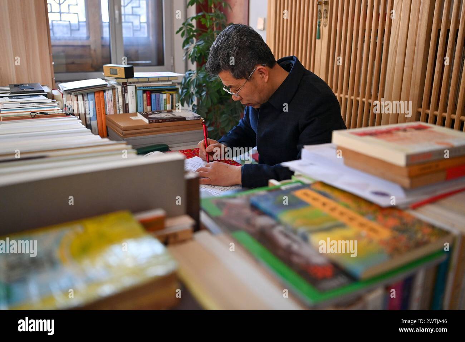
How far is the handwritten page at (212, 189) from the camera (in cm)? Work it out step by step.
Edge pixels: (185, 160), (231, 192)
Actual size ~ 25.1 cm
Size in the image = sqrt((231 - 185)**2 + (192 - 160)**2) = 56 px
Focal length ~ 390 px
Depth = focal length * actual size / size in the image = 390 * 25.1 / 56 = 174.8 cm
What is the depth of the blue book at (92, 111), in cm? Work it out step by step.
Edge pixels: (90, 92), (94, 134)
Actual size ~ 24.6 cm
Size in the image = sqrt((94 - 90)**2 + (134 - 92)**2) = 42 px
Depth = focal length * actual size / size in the image = 390 * 24.6 / 42 = 228.4 cm
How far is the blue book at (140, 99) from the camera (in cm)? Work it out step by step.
Edge pixels: (139, 89), (140, 112)
Actual size ~ 14.0 cm
Size in the image = sqrt((140 - 139)**2 + (112 - 89)**2) = 23 px
Depth = focal length * actual size / size in the image = 390 * 14.0 / 23 = 237.4 cm
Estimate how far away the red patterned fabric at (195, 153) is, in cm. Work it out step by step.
Edge pixels: (179, 152), (233, 160)
Actual size ~ 30.1 cm
Size in the image = sqrt((233 - 179)**2 + (160 - 152)**2) = 55 px
Depth = focal length * actual size / size in the image = 390 * 30.1 / 55 = 213.4 cm
